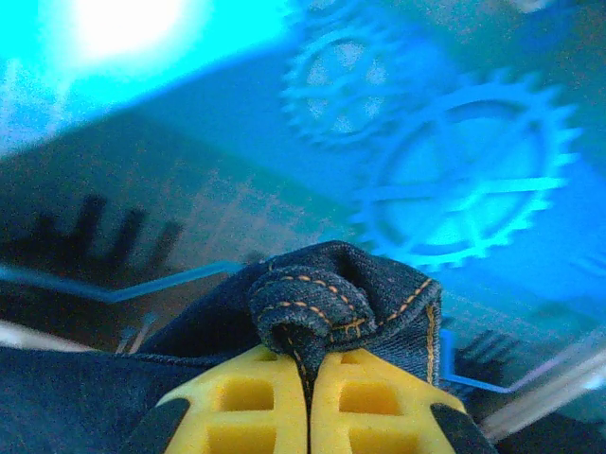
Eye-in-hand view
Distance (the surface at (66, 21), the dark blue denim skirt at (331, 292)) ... 34.3 cm.
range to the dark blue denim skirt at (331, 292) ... 7.8 cm.
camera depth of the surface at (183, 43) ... 31.5 cm.
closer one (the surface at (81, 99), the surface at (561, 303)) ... The surface at (81, 99).
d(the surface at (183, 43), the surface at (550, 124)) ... 41.1 cm.
